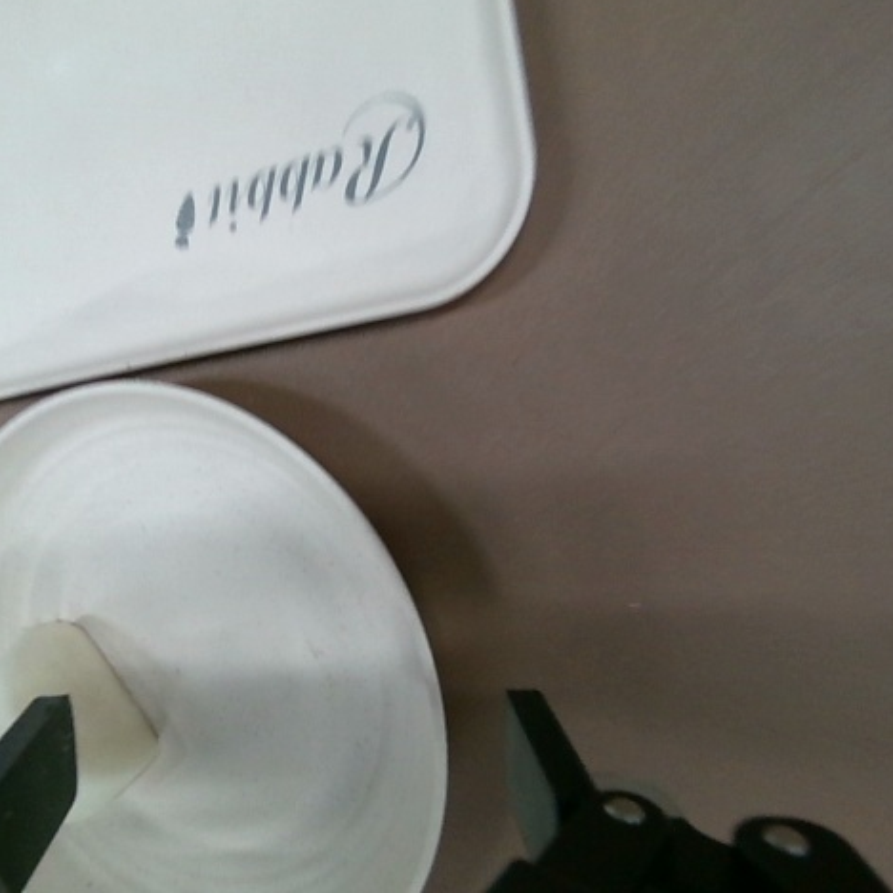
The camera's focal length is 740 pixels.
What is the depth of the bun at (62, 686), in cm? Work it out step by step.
True size ≈ 6.3 cm
Opposite edges: (31, 628), (119, 791)
Size in pixels = √((119 - 31)² + (791 - 628)²) = 185 px
Distance = focal length · true size / size in pixels = 740 · 6.3 / 185 = 25.2 cm
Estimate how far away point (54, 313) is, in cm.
25.8
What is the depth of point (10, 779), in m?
0.120
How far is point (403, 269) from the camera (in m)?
0.204
